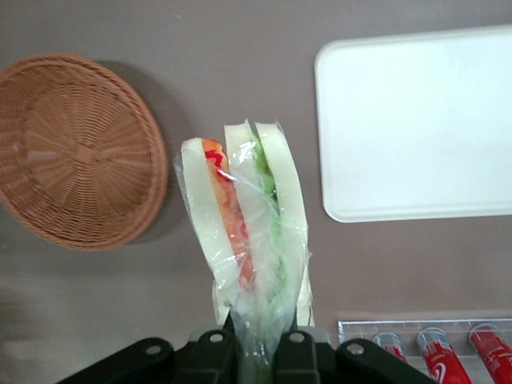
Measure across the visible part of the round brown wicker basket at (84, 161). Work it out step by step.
Physical size ≈ 29.1 cm
Edges: (84, 57), (84, 249)
Size in pixels = 249 - 57 = 192 px
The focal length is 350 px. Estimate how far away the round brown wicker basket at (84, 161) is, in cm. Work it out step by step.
Depth = focal length · physical size / size in pixels = 350 · 29.1 / 192 = 53.0 cm
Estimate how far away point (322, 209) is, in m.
0.567
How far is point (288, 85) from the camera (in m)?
0.517
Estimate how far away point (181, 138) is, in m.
0.550
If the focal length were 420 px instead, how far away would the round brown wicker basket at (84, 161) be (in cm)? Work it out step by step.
Depth = focal length · physical size / size in pixels = 420 · 29.1 / 192 = 63.7 cm
